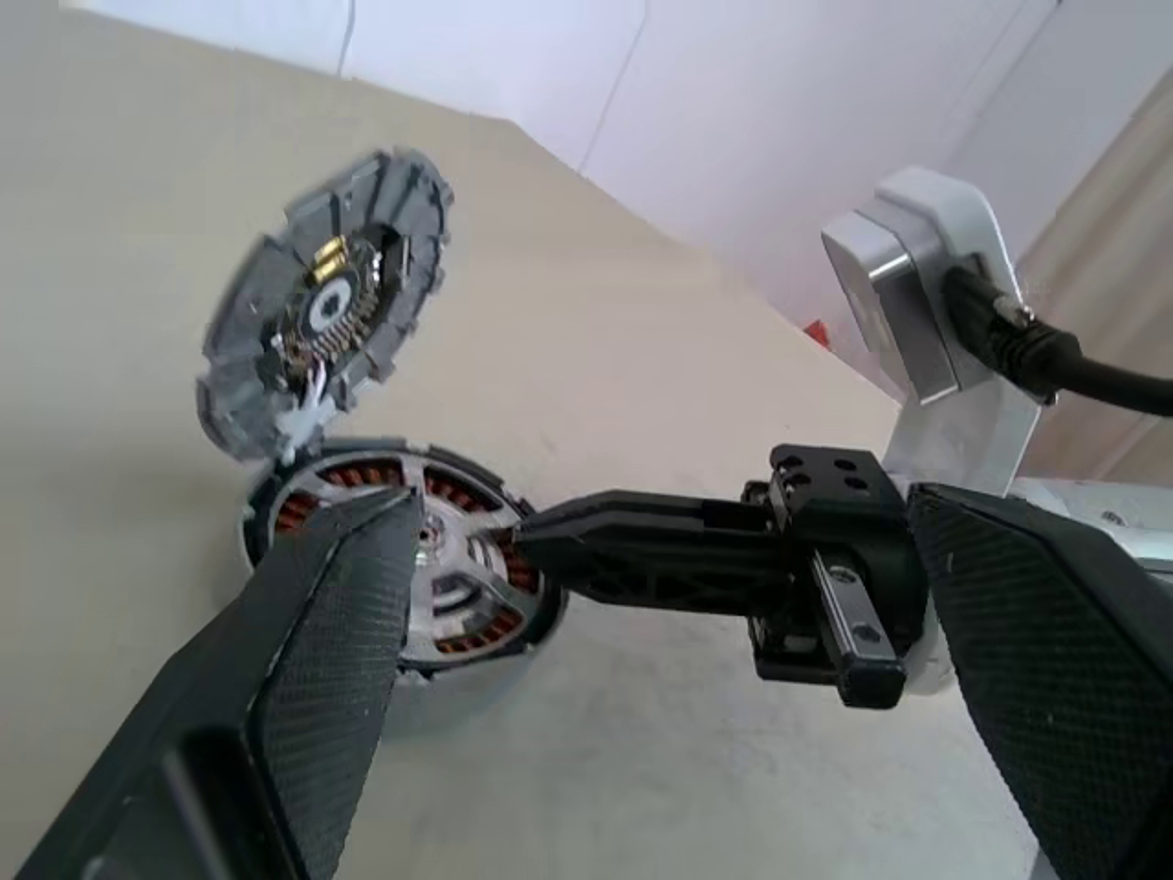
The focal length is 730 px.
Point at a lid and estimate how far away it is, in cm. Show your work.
Pixel: (319, 307)
Edges: (238, 459), (408, 151)
Size in the image = sqrt((408 - 238)**2 + (459 - 151)**2) = 352 px
Actual size ~ 8.8 cm
Depth = focal length * actual size / size in the image = 730 * 8.8 / 352 = 18.3 cm
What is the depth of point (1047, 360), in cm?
13.1
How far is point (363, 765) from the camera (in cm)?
8.1
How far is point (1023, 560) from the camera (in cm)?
7.7
